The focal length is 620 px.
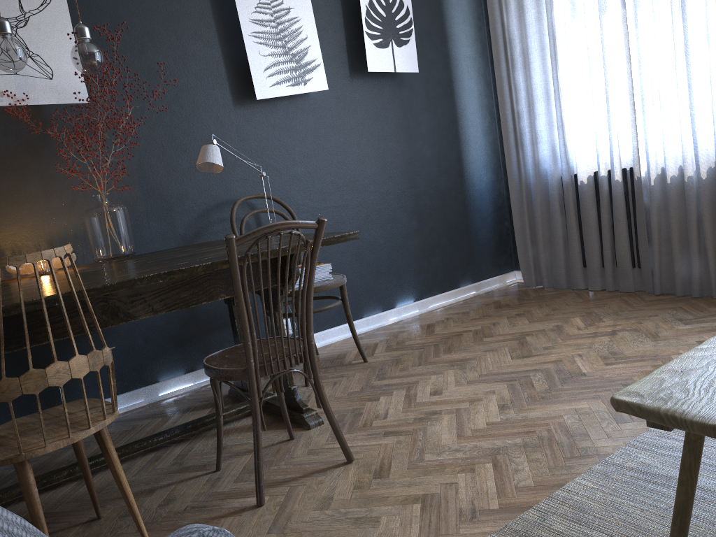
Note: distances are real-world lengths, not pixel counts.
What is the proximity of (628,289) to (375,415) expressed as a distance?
2098mm

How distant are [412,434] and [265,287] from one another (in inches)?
29.6

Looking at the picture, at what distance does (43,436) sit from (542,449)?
4.67ft

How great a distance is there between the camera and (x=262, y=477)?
1841 mm

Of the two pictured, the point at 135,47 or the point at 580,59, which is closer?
the point at 135,47

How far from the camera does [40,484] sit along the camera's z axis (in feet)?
6.97

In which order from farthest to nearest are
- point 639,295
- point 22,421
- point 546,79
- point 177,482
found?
point 546,79, point 639,295, point 177,482, point 22,421

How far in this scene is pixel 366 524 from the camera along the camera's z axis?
1646mm

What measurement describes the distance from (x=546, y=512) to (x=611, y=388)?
2.94 ft

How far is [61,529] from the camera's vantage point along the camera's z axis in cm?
188

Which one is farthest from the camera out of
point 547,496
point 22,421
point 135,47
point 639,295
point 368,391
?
point 639,295

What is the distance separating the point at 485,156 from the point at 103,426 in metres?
3.43

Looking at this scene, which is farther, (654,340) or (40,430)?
(654,340)

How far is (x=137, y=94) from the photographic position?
9.74 feet

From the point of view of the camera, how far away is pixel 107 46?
9.46ft

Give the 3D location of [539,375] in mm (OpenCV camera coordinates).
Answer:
(750, 402, 2561)

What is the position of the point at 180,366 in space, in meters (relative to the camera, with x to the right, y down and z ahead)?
(-0.90, 0.45, 3.14)

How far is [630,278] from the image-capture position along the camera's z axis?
12.2ft

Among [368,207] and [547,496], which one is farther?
[368,207]

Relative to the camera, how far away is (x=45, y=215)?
9.02 ft

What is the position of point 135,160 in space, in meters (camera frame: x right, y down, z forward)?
(-1.07, -0.57, 2.98)

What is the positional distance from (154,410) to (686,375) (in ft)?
8.23

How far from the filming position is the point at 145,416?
283 centimetres
